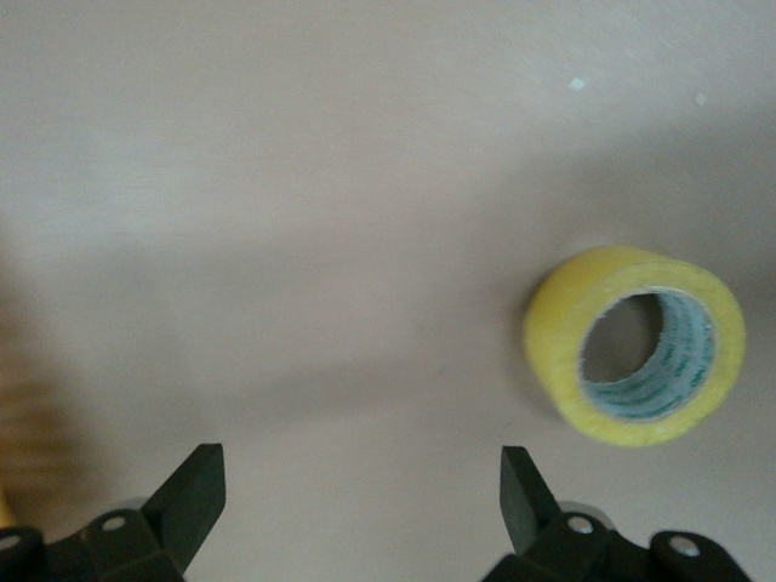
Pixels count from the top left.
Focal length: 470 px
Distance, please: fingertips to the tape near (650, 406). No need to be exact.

20 cm

